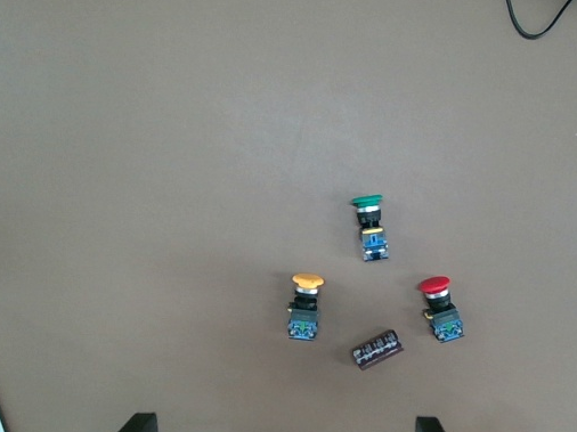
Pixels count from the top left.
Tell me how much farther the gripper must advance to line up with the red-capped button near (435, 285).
38.6 cm.
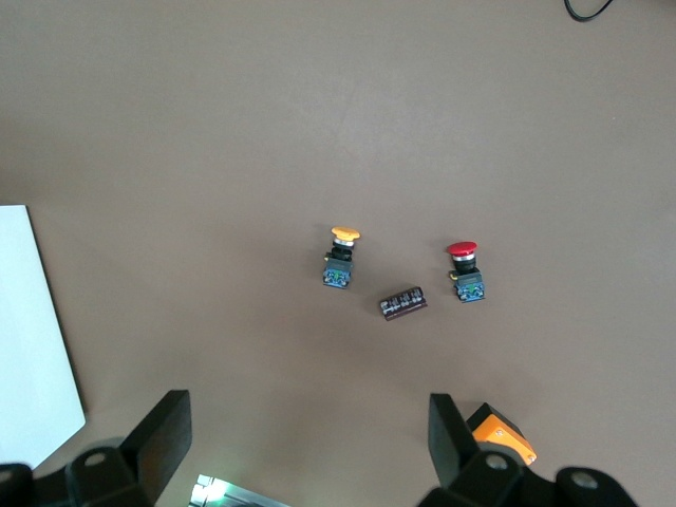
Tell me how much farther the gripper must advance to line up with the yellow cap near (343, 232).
39.0 cm.
